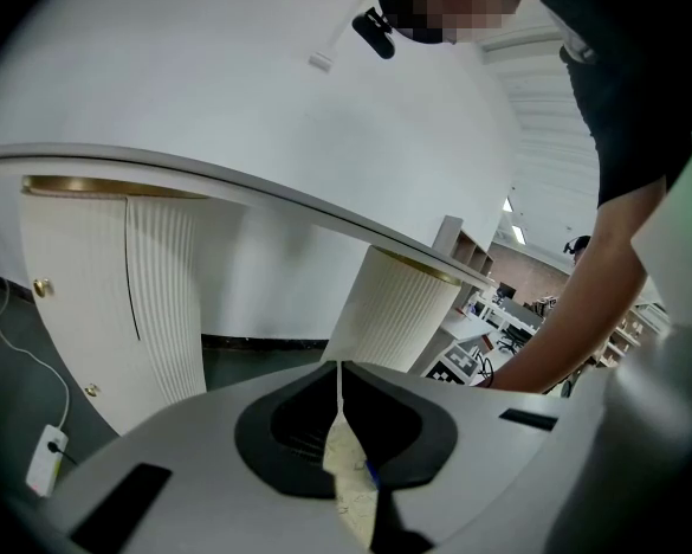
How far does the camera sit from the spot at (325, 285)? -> Looks like 0.867 m.
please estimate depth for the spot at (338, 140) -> The depth is 0.594 m.
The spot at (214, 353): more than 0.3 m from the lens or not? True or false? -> True.
